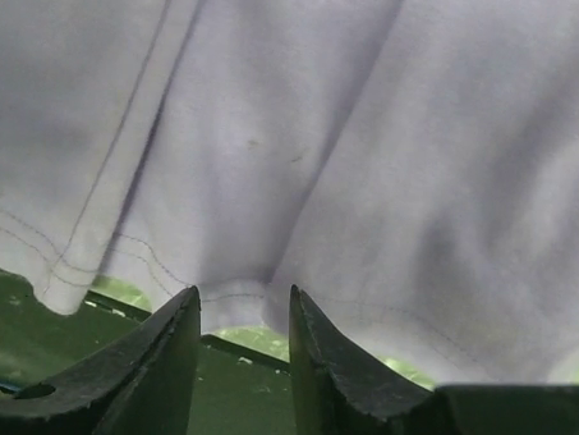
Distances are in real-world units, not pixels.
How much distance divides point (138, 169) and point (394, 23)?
0.273ft

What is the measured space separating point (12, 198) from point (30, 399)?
109 millimetres

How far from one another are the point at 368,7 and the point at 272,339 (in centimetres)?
11.9

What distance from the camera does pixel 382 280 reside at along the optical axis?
0.531 ft

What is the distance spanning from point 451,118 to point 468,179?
0.020m

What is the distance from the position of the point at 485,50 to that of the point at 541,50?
0.044 feet

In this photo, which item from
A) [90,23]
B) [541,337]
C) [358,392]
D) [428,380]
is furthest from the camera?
[428,380]

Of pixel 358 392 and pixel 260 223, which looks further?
pixel 260 223

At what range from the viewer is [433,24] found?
12.6cm

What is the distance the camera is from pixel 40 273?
0.165 m

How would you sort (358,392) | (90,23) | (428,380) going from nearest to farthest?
(358,392), (90,23), (428,380)

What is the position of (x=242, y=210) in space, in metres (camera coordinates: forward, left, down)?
(0.157, 0.015, -0.002)

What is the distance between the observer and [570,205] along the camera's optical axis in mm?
145

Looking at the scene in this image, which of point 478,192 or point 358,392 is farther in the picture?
point 478,192

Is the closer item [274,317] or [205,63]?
[205,63]

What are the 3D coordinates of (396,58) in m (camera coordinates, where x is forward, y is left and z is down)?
(0.131, -0.027, -0.040)

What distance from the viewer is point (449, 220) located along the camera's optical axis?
15.3 centimetres

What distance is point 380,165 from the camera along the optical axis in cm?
14.4

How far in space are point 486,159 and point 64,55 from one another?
12.1 cm

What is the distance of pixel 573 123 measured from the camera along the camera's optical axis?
13.4 cm

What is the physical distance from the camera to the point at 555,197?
145 mm

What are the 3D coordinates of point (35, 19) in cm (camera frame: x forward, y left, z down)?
(13.4, 6.9, -5.3)

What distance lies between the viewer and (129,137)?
0.474 ft
